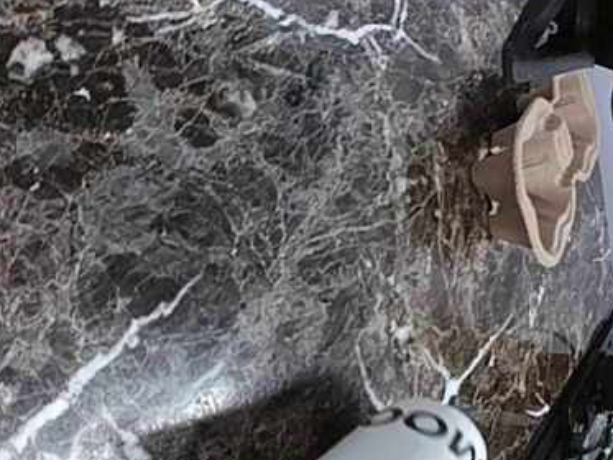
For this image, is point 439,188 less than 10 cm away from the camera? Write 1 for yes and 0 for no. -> 0
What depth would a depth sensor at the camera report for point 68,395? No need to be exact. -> Somewhere near 17 cm.
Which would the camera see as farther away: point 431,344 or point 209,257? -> That's point 431,344.
